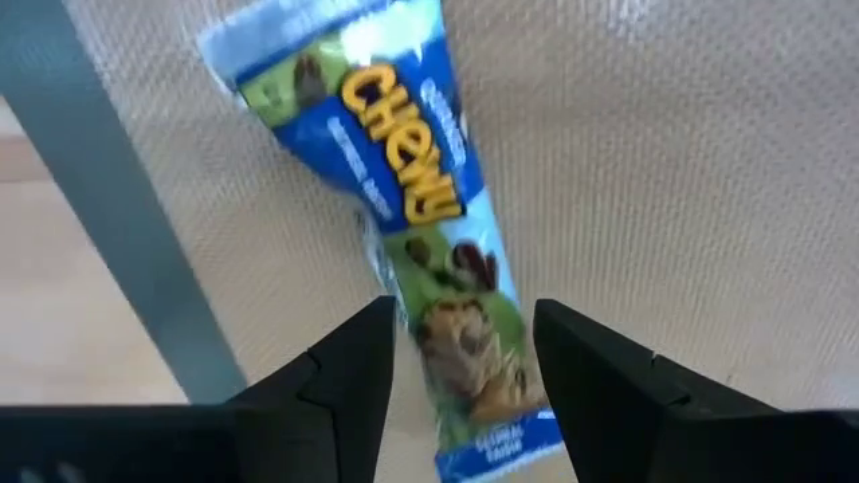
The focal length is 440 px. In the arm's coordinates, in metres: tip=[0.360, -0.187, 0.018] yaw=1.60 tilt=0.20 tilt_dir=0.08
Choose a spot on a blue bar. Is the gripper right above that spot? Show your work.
Blue bar: at (418, 230)
Where the gripper would land: (473, 321)
Gap right in the image ≈ -0.013 m
Gap up in the image ≈ 0.028 m
Image right, in the arm's axes = (cos(yaw), sin(yaw)) = (cos(1.60), sin(1.60)) = (-0.029, 1.000)
Image up, in the arm's axes = (-sin(yaw), cos(yaw)) = (-1.000, -0.029)
Move = gap right * image right + gap up * image up = -0.013 * (-0.029, 1.000) + 0.028 * (-1.000, -0.029) = (-0.028, -0.014) m
New position = tip + move = (0.360, -0.187) + (-0.028, -0.014) = (0.332, -0.201) m
Length of the move = sqrt((-0.028)^2 + (-0.014)^2) = 0.031 m
Lined up (within 0.02 m)? 0.031 >= 0.02, so no
